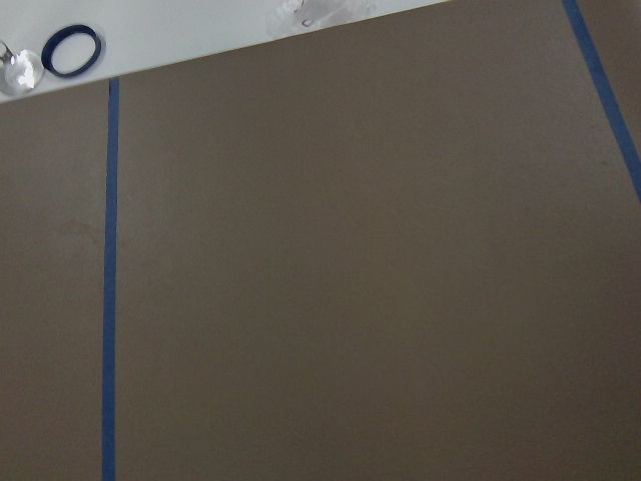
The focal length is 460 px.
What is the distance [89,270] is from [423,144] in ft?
0.944

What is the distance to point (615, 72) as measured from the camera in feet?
1.144

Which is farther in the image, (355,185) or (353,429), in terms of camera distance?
(355,185)

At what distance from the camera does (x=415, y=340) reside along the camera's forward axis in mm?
316

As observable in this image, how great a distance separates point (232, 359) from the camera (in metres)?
0.336

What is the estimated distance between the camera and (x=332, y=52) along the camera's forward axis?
40.5 centimetres

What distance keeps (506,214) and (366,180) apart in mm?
105

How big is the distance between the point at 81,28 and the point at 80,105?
16.9cm

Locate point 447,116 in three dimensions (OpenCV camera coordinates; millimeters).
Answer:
(99, -98, 364)

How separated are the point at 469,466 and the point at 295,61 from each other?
0.341m

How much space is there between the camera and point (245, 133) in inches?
15.53

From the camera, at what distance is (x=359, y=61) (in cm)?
39.6

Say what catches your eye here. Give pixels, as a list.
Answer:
- blue tape ring (71, 49)

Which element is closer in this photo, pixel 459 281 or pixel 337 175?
pixel 459 281

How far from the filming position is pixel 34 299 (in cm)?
38.4

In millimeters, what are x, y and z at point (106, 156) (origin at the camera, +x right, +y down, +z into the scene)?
(-191, -77, 415)

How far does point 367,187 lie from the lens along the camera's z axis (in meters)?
0.358

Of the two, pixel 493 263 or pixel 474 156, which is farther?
pixel 474 156
